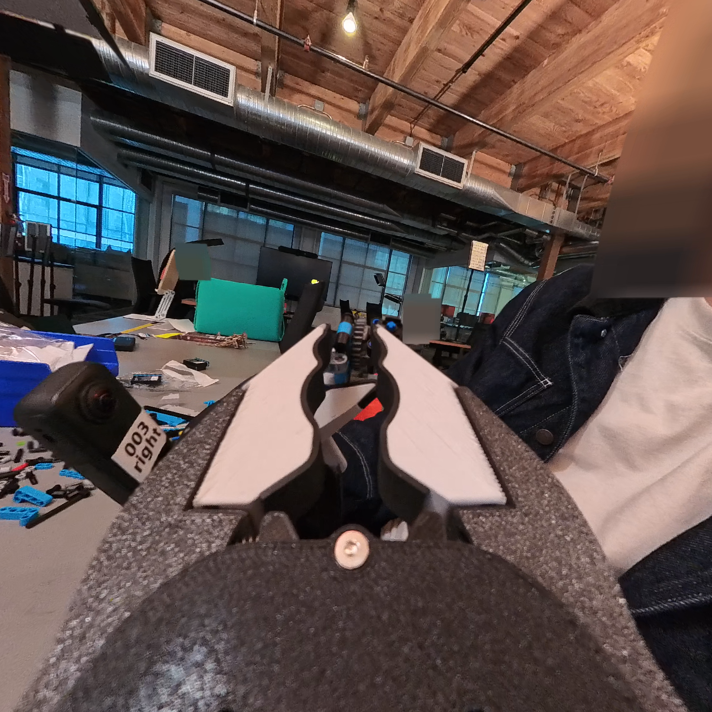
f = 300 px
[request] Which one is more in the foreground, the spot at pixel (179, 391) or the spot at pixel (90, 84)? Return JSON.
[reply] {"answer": "spot at pixel (179, 391)"}
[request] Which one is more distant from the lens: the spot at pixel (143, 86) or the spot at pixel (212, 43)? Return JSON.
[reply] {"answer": "spot at pixel (212, 43)"}
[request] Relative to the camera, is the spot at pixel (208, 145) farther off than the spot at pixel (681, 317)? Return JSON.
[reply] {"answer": true}
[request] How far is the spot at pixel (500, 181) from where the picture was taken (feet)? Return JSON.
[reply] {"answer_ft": 14.8}
